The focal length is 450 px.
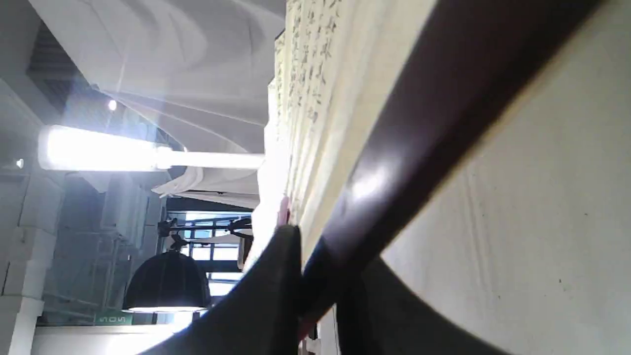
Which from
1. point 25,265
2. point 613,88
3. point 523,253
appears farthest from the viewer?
point 25,265

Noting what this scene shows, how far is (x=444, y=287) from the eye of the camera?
424 mm

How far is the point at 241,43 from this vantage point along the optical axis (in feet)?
5.67

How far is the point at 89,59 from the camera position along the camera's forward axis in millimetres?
1949

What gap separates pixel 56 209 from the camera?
4.37 meters

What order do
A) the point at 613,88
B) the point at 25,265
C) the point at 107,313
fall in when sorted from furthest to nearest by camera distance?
the point at 107,313 → the point at 25,265 → the point at 613,88

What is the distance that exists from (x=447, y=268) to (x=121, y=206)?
564.5 cm

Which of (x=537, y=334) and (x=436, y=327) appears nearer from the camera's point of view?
(x=436, y=327)

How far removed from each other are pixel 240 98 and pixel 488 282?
6.179 ft

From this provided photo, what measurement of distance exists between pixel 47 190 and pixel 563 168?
4.75 m

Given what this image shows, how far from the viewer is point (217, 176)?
2837mm

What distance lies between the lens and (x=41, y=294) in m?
4.07

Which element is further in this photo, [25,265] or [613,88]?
[25,265]

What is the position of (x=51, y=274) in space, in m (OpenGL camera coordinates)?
(-2.609, -1.216, -4.385)

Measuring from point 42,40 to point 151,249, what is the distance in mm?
2928

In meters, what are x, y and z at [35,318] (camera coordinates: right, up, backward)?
(-2.496, -1.478, -3.945)

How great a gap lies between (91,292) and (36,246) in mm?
1266

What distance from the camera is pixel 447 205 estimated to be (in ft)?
1.37

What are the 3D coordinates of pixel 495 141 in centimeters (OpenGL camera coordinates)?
(13.3, 0.7, -33.9)

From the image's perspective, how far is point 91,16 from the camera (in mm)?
1673

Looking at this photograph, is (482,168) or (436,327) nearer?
(436,327)

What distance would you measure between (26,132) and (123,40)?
109.22 inches

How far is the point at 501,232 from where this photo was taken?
1.077 ft
